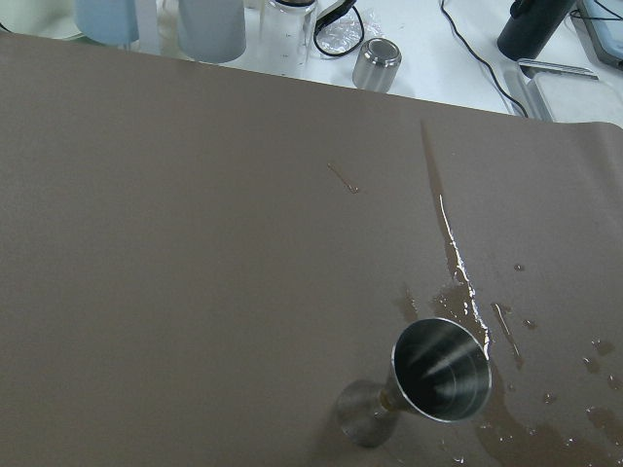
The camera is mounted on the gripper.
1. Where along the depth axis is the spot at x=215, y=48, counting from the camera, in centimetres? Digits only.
47.6
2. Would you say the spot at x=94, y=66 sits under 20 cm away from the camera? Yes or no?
no
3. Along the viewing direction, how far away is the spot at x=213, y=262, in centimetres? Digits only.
33.8
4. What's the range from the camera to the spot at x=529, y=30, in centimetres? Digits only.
69.6
